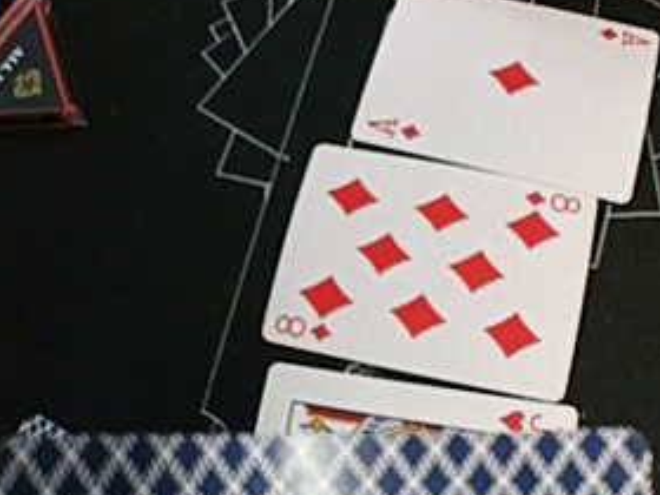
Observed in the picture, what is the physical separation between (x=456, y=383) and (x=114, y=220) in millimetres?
117

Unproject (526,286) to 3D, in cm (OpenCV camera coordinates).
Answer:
(5.4, 1.0, 21.2)

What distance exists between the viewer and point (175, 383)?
0.729 ft

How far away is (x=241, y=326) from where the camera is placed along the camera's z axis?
22.4 cm

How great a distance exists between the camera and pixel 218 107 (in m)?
0.250

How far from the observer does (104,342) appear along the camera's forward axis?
0.756 feet

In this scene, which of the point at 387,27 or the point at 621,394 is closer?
the point at 621,394

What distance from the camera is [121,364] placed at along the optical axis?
227 millimetres

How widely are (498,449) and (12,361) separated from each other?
205 mm

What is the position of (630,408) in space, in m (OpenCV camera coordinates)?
(0.079, 0.042, 0.196)

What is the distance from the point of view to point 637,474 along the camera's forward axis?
6.7 cm

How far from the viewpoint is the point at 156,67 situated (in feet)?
0.857

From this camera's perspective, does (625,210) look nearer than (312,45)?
Yes

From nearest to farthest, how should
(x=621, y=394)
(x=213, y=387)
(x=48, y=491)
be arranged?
(x=48, y=491) < (x=621, y=394) < (x=213, y=387)

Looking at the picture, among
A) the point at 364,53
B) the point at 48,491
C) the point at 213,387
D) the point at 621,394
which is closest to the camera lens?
the point at 48,491

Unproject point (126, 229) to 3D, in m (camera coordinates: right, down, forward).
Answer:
(-0.063, -0.006, 0.242)

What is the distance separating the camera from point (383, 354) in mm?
213

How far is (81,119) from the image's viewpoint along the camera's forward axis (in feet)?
0.846

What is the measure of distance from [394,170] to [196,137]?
65mm

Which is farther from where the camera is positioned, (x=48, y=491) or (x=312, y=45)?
(x=312, y=45)

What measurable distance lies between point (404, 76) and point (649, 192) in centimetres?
8.2
